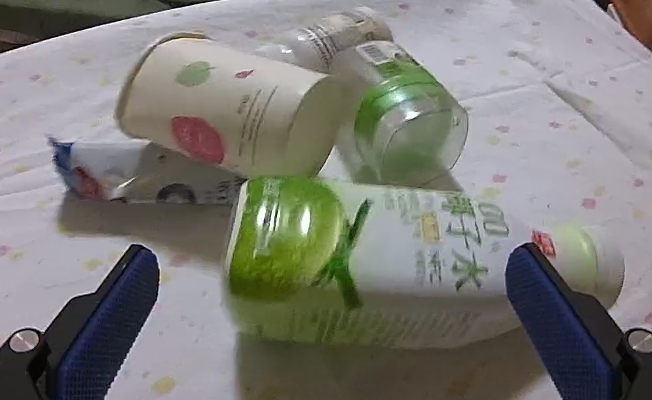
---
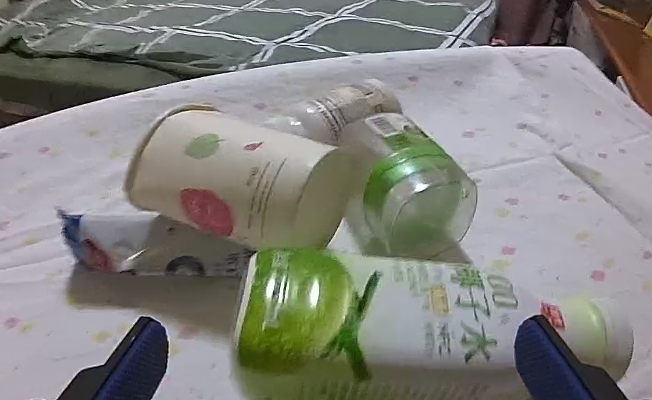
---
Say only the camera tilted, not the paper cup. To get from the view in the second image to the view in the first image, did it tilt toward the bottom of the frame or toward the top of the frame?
Toward the bottom of the frame
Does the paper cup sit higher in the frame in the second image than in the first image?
No
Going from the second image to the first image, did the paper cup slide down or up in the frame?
Up
